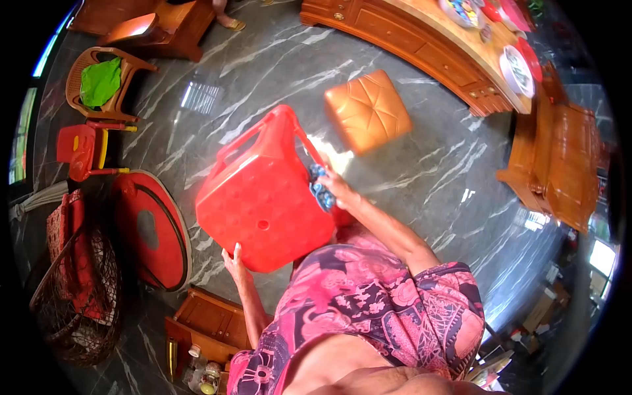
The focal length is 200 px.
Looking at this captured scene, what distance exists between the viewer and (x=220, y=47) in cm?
108.0

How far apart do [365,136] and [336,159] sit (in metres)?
3.02

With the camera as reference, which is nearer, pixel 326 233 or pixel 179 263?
pixel 326 233

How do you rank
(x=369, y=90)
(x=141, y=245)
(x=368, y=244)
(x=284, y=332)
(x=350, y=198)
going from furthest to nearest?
(x=141, y=245), (x=369, y=90), (x=368, y=244), (x=350, y=198), (x=284, y=332)

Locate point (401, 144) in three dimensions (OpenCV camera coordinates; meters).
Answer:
(0.545, -0.339, 1.180)

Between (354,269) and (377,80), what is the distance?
83.6cm

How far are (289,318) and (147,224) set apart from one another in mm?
1697

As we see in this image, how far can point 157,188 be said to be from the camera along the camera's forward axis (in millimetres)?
1207

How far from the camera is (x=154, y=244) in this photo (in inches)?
51.74

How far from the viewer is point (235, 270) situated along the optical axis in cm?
45.9

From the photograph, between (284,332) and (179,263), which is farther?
(179,263)

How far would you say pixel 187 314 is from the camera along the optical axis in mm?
1096

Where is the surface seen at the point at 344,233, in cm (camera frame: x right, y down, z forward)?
(9.4, 11.5, 64.2)

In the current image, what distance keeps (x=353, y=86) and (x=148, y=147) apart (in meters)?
1.56

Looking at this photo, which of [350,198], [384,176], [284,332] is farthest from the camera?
[384,176]

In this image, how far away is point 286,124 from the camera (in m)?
0.68

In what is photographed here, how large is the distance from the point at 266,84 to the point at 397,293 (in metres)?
1.28

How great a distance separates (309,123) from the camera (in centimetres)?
115.6

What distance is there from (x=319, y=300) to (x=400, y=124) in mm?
838

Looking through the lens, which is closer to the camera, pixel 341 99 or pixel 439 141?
pixel 341 99

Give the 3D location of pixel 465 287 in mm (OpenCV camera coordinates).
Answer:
(207, 124, 203)

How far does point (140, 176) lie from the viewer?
119.4 cm

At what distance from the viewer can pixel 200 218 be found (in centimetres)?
46.6
